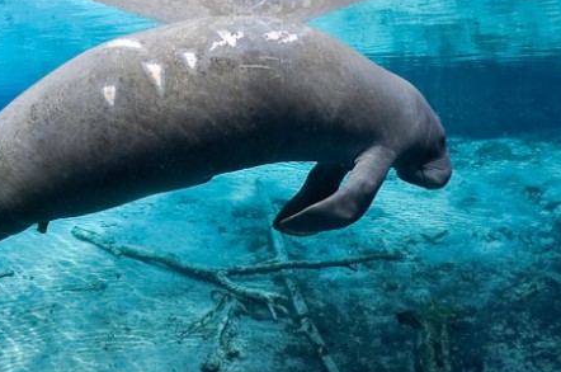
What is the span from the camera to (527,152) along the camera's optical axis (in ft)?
63.7

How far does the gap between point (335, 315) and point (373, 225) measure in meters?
3.96

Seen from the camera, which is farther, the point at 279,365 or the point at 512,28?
the point at 512,28

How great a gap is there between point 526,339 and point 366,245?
10.5 ft

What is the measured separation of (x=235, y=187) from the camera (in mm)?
13567

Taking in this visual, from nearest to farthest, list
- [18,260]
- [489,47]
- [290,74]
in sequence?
[290,74] → [18,260] → [489,47]

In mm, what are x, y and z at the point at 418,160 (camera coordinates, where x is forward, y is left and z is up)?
(4022, -984, 206)

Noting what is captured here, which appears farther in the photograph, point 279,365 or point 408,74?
point 408,74

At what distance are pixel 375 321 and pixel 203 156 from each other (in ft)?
14.1

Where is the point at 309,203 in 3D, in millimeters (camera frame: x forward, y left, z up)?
(3901, -188, -106)

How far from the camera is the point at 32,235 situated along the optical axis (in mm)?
9499

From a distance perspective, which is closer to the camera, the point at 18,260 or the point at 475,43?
the point at 18,260

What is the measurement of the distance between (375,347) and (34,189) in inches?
170

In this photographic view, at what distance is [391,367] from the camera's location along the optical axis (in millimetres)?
5791

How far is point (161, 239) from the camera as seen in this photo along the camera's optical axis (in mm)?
9324

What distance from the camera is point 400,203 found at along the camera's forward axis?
12268 mm

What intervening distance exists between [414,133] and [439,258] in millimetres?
5435

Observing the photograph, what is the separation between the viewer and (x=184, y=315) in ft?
21.5

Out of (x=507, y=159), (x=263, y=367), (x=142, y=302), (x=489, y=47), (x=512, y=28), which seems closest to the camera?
(x=263, y=367)

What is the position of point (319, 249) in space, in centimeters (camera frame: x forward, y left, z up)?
(900, -59, -97)

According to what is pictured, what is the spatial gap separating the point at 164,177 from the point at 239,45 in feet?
2.81

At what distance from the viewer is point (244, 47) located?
2910 millimetres

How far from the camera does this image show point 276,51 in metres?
2.99
